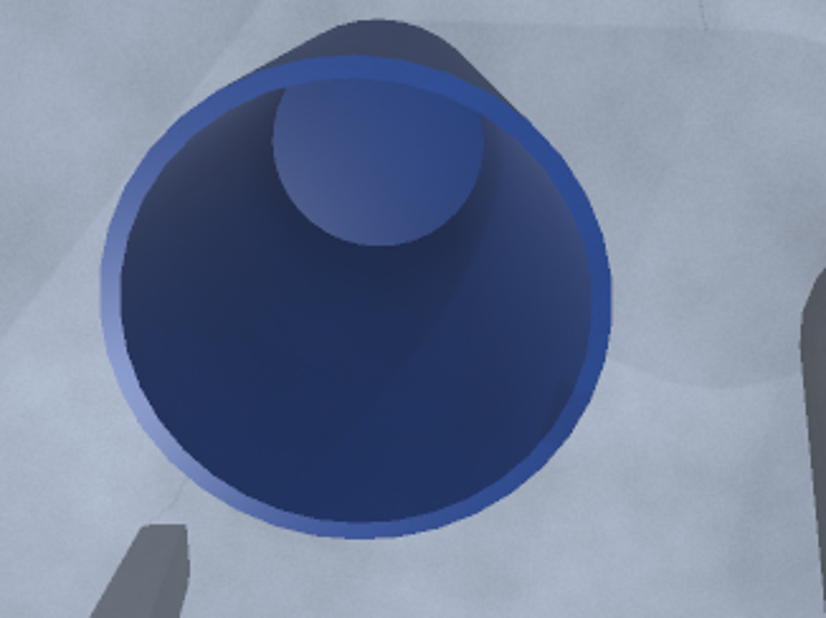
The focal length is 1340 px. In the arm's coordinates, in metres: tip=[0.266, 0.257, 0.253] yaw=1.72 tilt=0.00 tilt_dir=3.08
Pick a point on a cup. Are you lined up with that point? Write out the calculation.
Cup: at (355, 290)
Spot straight below the gripper: (468, 164)
Error right in the picture ≈ -0.024 m
Error up in the picture ≈ -0.022 m
Picture right, in the arm's axes = (cos(yaw), sin(yaw)) = (cos(1.72), sin(1.72)) = (-0.149, 0.989)
Picture up, in the arm's axes = (-sin(yaw), cos(yaw)) = (-0.989, -0.149)
Move = error right × picture right + error up × picture up = -0.024 × (-0.149, 0.989) + (-0.022) × (-0.989, -0.149) = (0.025, -0.020) m
New position = tip + move = (0.266, 0.257) + (0.025, -0.020) = (0.291, 0.237) m
Length of the move = √(0.025² + (-0.020)²) = 0.032 m
Lined up (within 0.02 m)? 0.032 ≥ 0.02, so no
